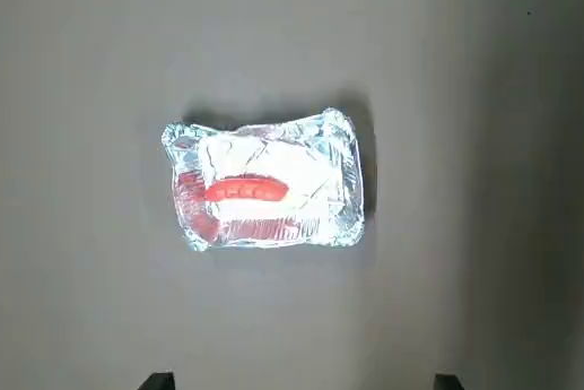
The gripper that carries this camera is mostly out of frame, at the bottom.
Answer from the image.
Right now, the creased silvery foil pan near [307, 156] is 15.6 in from the gripper tips.
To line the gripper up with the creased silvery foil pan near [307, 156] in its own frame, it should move 1.0 in left and 4.0 in up.
